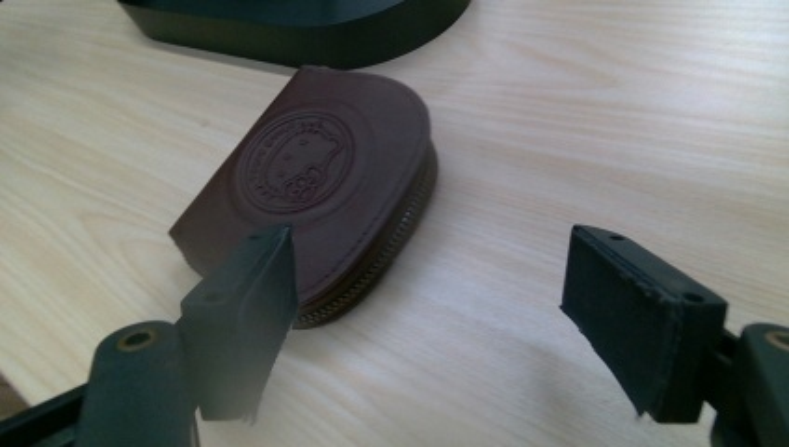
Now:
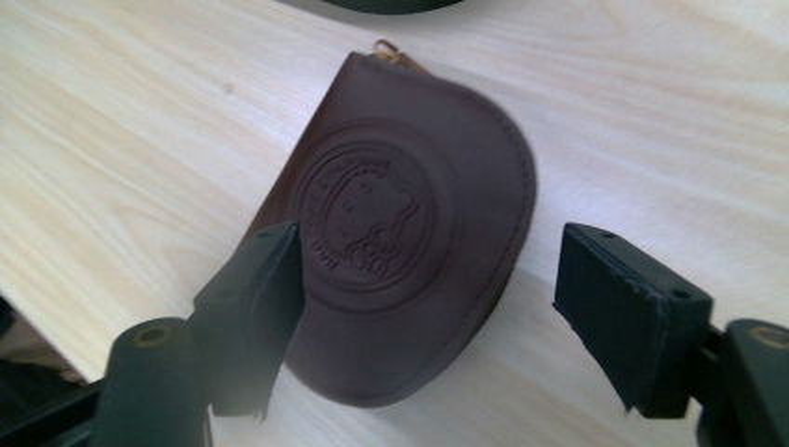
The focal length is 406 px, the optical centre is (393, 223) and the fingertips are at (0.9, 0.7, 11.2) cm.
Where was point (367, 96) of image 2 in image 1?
[310, 88]
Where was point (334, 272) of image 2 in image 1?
[270, 202]
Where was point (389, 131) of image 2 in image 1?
[324, 105]
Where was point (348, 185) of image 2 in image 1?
[289, 142]
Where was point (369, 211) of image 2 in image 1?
[304, 156]
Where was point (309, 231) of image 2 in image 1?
[252, 176]
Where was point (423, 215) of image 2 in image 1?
[345, 153]
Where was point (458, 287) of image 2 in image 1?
[373, 194]
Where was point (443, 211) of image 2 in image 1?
[361, 148]
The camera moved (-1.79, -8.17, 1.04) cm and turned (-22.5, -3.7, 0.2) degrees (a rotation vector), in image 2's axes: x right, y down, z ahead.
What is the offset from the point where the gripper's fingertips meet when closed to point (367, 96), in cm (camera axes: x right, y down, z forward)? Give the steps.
In image 1: (310, 88)
Lens distortion: small
With the camera's turn undone = (310, 88) rotated by (22.5, 3.7, -0.2) degrees = (319, -125)
Parallax in y = -125 - 96 = -221 px
Pixels from centre = -125 - 223 = -348 px
Depth = (focal length · move down - pixels from centre · move ahead) / parallax = (406 · (-8.17) - (-348) · 1.04) / (-221) = (-3317.02 - (-361.92)) / (-221) = -2955.1 / (-221) = 13.4 cm
Right of the camera = (x - centre x) · depth / focal length = (367 - 393) · 13.4 / 406 = -0.9 cm
Down from the camera = (y - centre y) · depth / focal length = (96 - 223) · 13.4 / 406 = -4.2 cm
From the fingertips = (right, down, depth) - fingertips = (-0.9, -4.2, 13.4) - (0.9, 0.7, 11.2) = (-1.8, -4.9, 2.2) cm
Between the fingers? no
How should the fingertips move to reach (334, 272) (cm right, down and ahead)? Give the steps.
In image 1: (270, 202)
Lens distortion: small
With the camera's turn undone = (270, 202) rotated by (22.5, 3.7, -0.2) degrees = (287, 32)
Parallax in y = 32 - 272 = -240 px
Pixels from centre = 32 - 223 = -191 px
Depth = (focal length · move down - pixels from centre · move ahead) / parallax = (406 · (-8.17) - (-191) · 1.04) / (-240) = (-3317.02 - (-198.64)) / (-240) = -3118.38 / (-240) = 13.0 cm
Right of the camera = (x - centre x) · depth / focal length = (334 - 393) · 13.0 / 406 = -1.9 cm
Down from the camera = (y - centre y) · depth / focal length = (272 - 223) · 13.0 / 406 = 1.6 cm
From the fingertips = (right, down, depth) - fingertips = (-1.9, 1.6, 13.0) - (0.9, 0.7, 11.2) = (-2.8, 0.9, 1.8) cm
Between the fingers? maybe
